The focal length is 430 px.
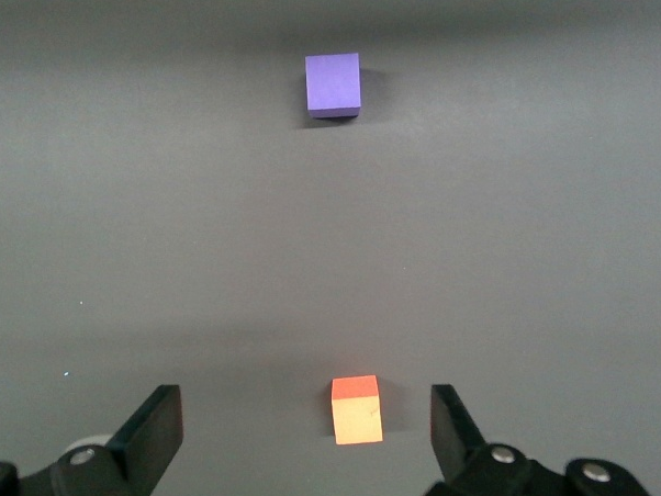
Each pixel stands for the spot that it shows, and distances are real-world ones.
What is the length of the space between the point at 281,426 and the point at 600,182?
1.767 feet

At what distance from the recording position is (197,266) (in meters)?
0.575

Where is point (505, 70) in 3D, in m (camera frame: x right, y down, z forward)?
(0.217, -0.220, 0.526)

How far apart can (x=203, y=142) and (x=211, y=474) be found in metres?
0.479

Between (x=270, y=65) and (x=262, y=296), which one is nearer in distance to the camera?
(x=270, y=65)

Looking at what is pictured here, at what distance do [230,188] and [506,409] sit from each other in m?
0.486

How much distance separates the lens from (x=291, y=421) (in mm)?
603

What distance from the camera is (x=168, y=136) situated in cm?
55.2

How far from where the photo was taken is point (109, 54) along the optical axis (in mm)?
540

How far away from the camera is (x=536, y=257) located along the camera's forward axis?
558mm

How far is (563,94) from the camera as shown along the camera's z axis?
0.528 m

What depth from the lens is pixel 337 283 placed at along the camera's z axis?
572mm

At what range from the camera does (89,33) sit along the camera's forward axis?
1.761ft

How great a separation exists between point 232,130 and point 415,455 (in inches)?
20.37

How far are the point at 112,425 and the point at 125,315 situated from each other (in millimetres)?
171

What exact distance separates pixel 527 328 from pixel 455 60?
0.361 metres

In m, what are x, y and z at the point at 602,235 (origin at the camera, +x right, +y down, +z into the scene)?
(0.352, -0.016, 0.551)

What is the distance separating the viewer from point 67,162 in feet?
1.842

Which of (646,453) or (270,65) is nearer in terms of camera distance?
(270,65)

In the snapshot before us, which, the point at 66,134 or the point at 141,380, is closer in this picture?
the point at 66,134

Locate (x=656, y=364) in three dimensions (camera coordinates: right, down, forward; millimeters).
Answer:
(440, 158, 573)
